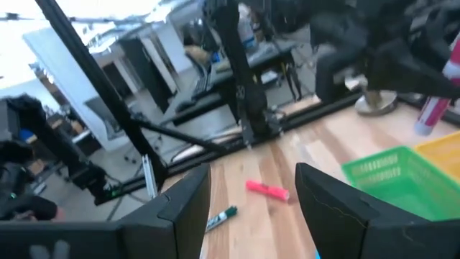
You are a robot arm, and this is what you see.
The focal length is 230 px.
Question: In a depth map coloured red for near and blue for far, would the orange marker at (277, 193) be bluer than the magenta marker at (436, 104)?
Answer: Yes.

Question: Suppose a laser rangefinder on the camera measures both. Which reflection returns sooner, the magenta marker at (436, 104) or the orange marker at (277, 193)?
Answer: The magenta marker.

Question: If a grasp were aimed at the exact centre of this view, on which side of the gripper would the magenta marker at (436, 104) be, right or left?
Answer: Right.

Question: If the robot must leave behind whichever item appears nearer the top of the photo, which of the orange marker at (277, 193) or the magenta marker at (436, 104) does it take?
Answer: The orange marker.

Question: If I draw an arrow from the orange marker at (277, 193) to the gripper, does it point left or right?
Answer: Left.

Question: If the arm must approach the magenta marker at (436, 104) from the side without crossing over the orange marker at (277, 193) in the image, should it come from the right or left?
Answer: Right.

